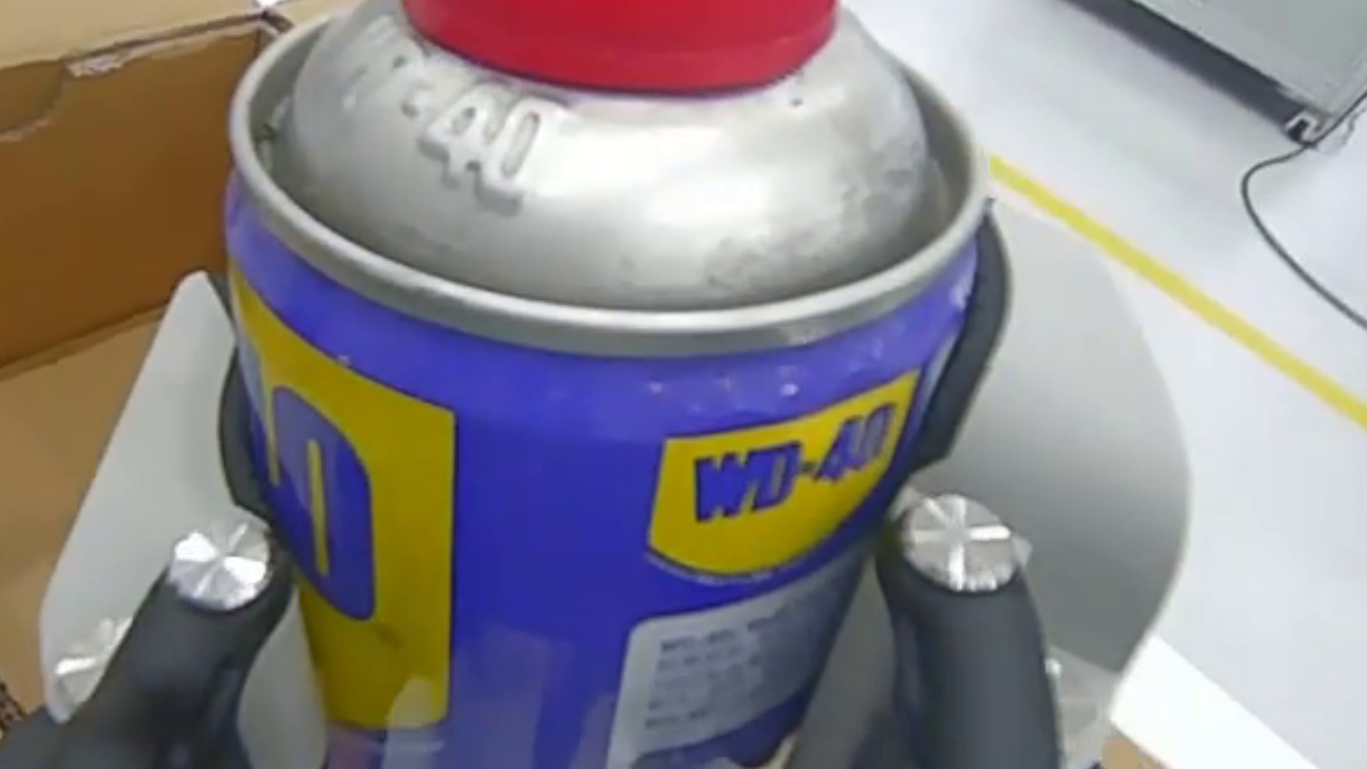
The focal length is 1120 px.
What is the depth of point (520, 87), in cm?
8.1
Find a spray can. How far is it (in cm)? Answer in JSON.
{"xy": [606, 248], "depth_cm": 7.7}
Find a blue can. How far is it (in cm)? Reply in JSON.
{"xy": [574, 581], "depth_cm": 8.5}
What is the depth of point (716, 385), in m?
0.077
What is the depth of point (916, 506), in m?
0.088
